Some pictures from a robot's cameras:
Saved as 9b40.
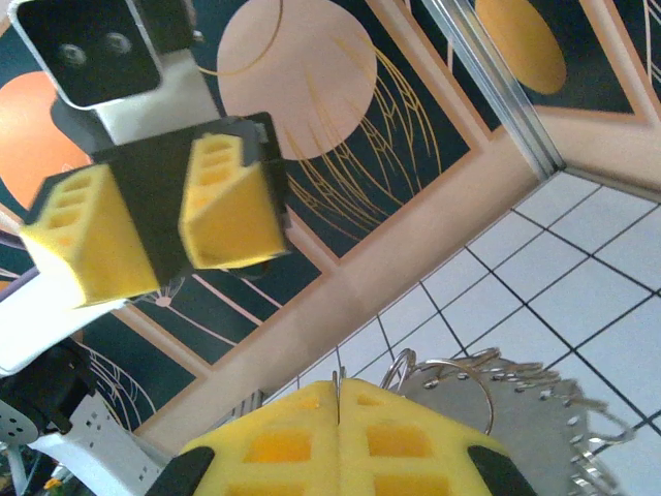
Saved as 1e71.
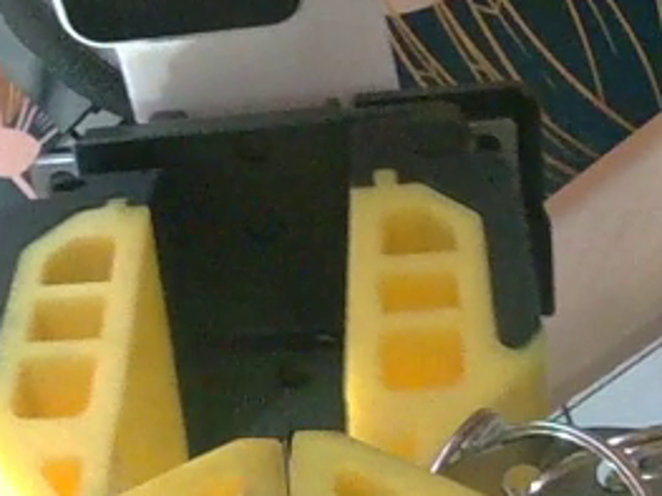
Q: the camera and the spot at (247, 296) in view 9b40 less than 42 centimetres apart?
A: no
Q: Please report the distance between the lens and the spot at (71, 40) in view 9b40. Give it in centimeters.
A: 15.4 centimetres
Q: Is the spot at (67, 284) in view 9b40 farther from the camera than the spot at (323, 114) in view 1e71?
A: no
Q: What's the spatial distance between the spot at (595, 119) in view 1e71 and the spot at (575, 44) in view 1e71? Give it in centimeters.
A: 5.9 centimetres
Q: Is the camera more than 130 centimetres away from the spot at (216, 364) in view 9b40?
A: no
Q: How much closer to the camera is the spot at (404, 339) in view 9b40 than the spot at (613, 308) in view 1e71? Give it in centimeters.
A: 13.8 centimetres
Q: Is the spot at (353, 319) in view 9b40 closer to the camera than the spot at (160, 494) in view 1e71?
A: no
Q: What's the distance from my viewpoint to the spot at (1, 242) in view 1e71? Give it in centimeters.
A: 15.7 centimetres
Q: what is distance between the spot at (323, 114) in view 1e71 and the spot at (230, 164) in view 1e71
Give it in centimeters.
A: 1.9 centimetres
